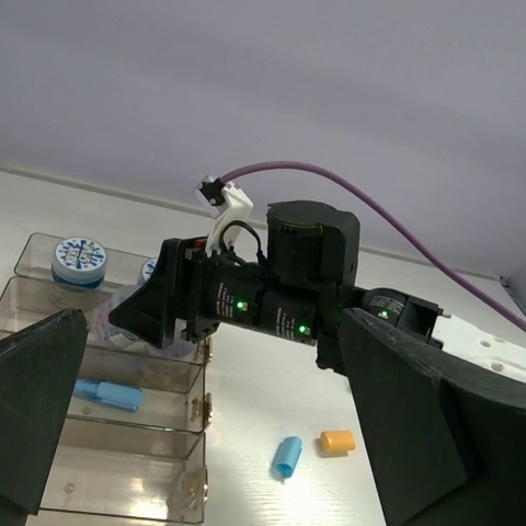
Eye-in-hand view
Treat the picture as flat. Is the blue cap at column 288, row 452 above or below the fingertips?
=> below
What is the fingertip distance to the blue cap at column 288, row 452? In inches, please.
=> roughly 15.0 inches
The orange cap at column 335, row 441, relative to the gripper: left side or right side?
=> right
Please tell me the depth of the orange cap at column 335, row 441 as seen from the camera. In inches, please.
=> roughly 19.7 inches
